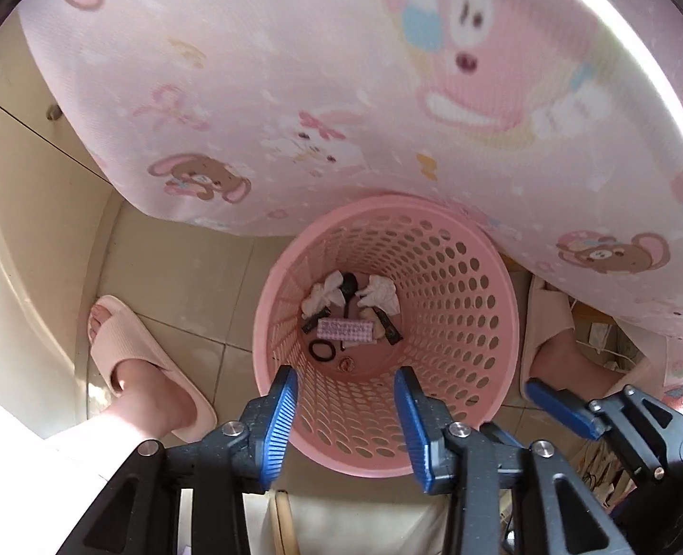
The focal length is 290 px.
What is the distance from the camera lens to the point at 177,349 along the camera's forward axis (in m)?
0.39

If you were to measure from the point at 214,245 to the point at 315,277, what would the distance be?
0.553 ft

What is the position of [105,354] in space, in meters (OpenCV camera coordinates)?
(-0.338, 0.101, 0.305)

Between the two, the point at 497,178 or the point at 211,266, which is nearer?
the point at 497,178

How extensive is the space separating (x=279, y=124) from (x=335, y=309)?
0.32 m

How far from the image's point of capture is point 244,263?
1.372 feet

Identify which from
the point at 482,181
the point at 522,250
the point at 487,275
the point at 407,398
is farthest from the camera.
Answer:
the point at 487,275

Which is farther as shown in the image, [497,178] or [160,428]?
[160,428]

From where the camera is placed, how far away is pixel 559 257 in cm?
15.6

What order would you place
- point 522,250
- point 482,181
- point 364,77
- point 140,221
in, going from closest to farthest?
point 364,77
point 482,181
point 522,250
point 140,221

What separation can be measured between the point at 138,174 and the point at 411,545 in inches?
30.51

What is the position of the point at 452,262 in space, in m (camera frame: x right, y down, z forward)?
(0.117, -0.017, 0.295)

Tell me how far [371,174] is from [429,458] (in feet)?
0.58

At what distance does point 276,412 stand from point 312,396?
0.726 feet

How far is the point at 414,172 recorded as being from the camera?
15.6 cm

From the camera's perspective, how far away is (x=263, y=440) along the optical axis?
2.83 inches

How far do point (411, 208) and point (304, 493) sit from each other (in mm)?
484

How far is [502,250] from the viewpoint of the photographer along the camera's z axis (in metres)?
0.26

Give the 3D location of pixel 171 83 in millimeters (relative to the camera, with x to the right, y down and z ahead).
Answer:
(-70, -82, 86)

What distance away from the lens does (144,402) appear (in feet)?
0.88

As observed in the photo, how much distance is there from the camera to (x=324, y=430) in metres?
0.25

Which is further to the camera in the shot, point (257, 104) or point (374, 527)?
point (374, 527)

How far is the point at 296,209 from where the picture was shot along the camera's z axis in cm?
27.4
